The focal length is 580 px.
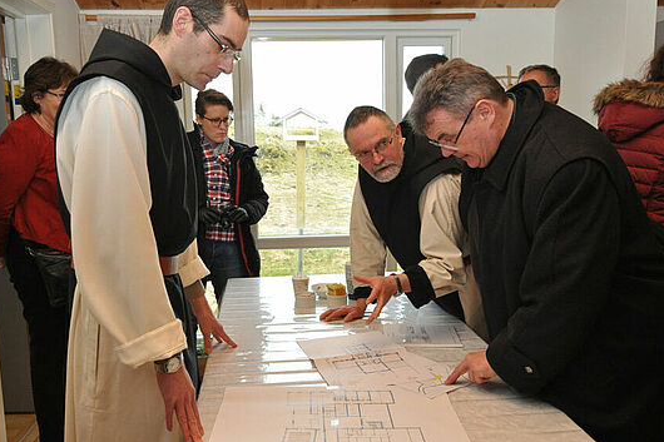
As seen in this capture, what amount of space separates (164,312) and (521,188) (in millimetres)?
828

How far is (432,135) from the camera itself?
1.49 metres

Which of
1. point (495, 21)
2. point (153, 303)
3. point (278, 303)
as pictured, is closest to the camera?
point (153, 303)

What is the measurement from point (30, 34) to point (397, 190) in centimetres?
234

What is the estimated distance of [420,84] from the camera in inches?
60.0

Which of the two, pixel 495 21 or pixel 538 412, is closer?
pixel 538 412

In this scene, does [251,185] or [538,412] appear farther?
[251,185]

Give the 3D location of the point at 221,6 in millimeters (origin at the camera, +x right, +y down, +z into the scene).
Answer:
(-249, -481, 1292)

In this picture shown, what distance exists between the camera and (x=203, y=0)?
4.24ft

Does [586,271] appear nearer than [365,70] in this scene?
Yes

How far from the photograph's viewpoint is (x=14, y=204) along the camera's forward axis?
93.0 inches

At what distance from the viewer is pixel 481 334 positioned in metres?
1.88

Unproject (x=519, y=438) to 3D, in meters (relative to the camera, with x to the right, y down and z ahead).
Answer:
(0.36, 0.41, 1.12)

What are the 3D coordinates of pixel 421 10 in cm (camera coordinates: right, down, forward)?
(62, -146, 406)

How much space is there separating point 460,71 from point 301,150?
2.88 meters

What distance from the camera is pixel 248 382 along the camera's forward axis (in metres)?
1.39

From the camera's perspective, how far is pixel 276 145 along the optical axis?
420 centimetres

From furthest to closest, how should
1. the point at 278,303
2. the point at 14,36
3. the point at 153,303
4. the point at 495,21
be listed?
the point at 495,21 → the point at 14,36 → the point at 278,303 → the point at 153,303

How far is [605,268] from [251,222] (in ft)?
7.05

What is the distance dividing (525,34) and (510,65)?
0.24 meters

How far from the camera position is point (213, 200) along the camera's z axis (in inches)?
123

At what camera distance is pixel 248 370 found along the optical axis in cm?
147

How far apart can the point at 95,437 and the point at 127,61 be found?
0.83 metres
